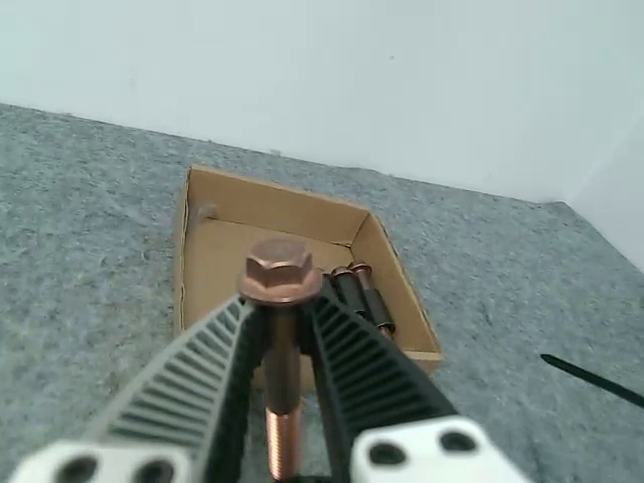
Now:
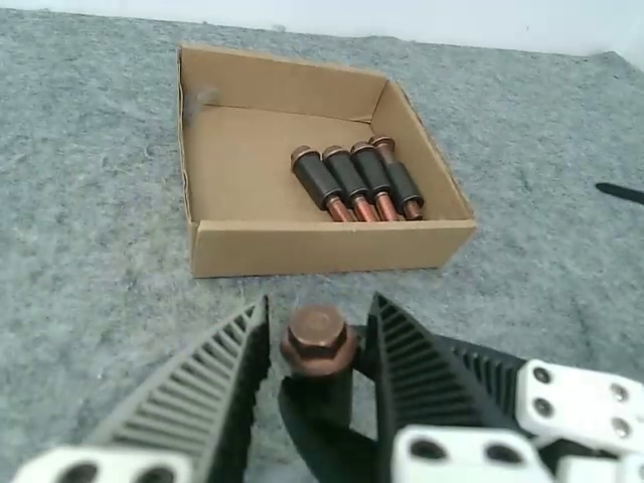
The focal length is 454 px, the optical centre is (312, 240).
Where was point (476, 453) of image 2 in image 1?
on the gripper
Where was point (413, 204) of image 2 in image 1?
[385, 330]
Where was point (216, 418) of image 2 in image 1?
on the gripper
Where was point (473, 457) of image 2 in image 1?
on the gripper
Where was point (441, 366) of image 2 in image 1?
on the gripper
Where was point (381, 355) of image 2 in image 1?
on the gripper
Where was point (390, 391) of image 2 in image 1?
on the gripper
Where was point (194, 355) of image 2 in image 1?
on the gripper
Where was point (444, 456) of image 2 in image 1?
on the gripper
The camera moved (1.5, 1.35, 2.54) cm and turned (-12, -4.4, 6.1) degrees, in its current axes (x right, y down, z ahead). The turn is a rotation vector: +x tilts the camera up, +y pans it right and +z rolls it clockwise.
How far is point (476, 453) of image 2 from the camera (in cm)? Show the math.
Match in image 1: it moves with the camera, so can't triangulate
Depth ≈ 7.0 cm
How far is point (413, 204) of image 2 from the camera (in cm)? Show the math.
Match in image 1: (385, 330)
Lens distortion: small
Corrected for the turn = (385, 330) rotated by (12, 4.4, -6.1) degrees = (424, 224)
Shift in y = 224 - 204 = 20 px
Pixels from centre = 224 - 240 = -16 px
Depth = (focal length × move down - pixels from centre × move ahead) / shift = (454 × 1.35 - (-16) × 2.54) / 20 = (612.9 - (-40.64)) / 20 = 653.54 / 20 = 32.7 cm
